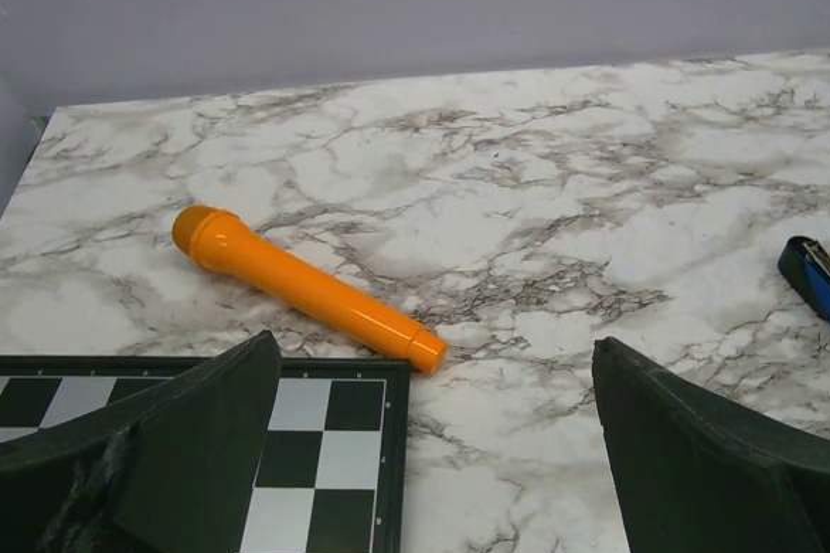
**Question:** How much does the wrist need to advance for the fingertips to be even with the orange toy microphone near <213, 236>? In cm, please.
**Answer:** 20.8

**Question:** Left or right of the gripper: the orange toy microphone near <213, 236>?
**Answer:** left

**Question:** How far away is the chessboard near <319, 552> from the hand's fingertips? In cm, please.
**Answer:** 21.0

